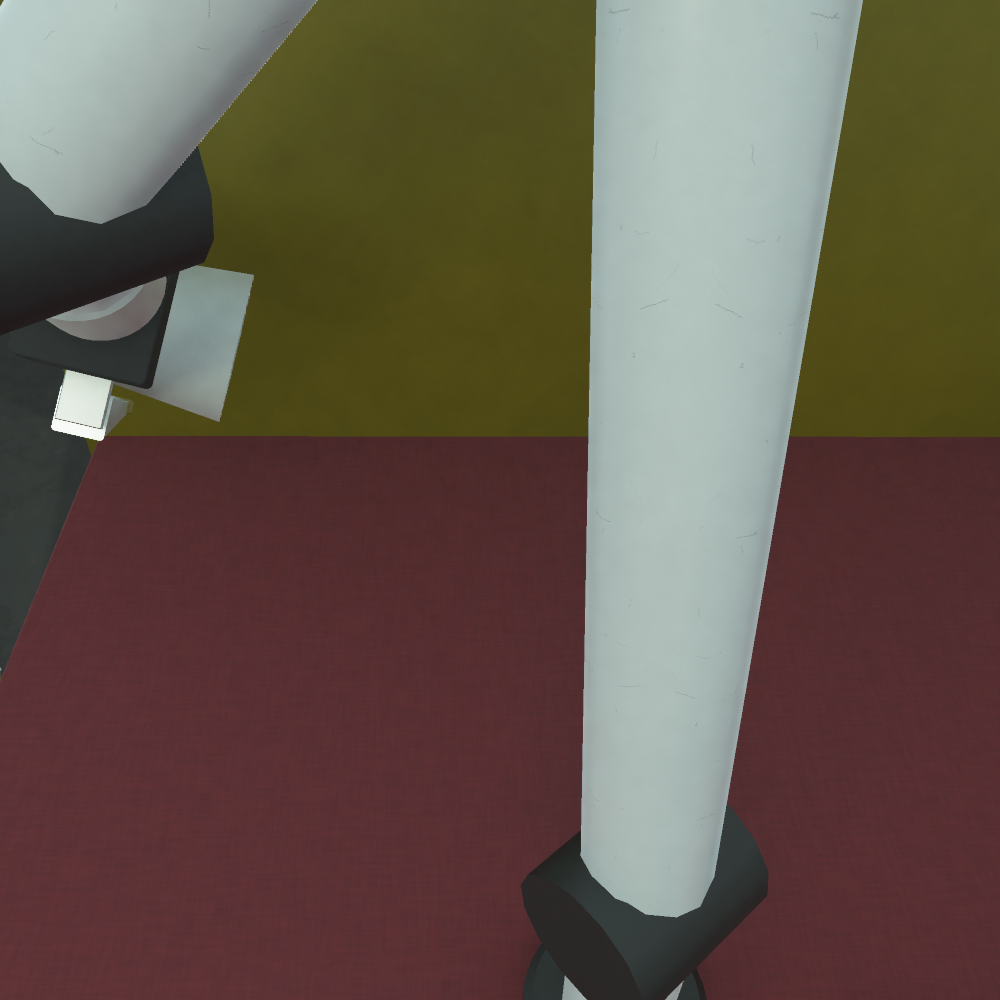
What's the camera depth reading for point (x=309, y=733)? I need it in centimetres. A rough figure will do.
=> 58 cm
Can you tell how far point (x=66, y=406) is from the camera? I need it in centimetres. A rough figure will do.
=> 43 cm
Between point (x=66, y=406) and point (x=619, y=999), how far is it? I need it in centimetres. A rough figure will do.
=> 32 cm
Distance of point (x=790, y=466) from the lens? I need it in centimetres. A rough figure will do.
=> 76 cm
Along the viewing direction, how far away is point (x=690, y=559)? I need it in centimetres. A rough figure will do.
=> 24 cm
